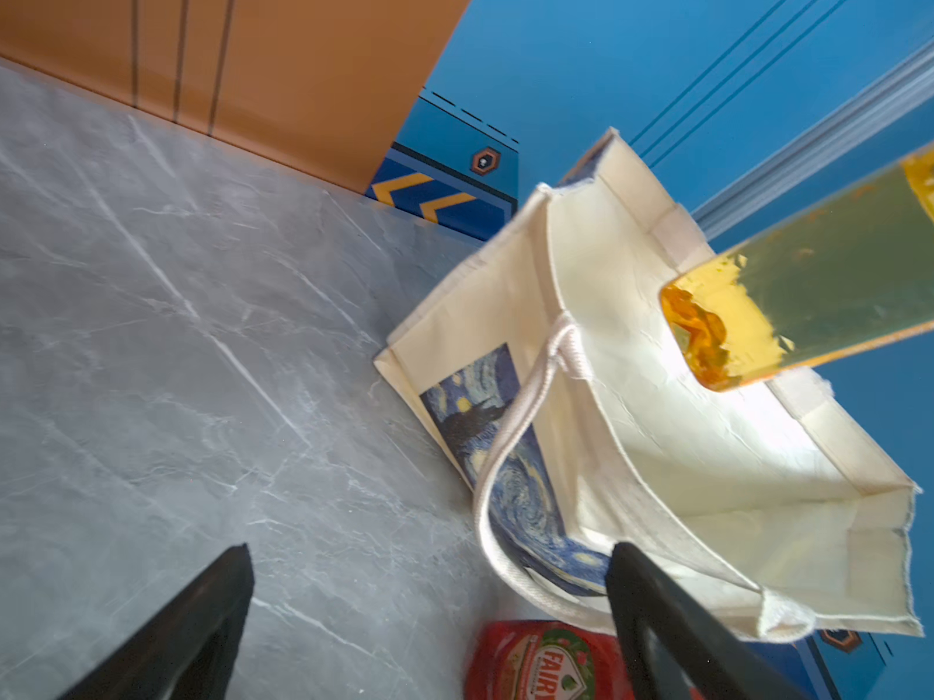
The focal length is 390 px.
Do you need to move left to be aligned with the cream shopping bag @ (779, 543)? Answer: No.
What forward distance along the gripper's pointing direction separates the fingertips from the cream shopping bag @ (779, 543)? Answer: 153 millimetres.
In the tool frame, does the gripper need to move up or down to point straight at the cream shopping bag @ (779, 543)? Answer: Down.
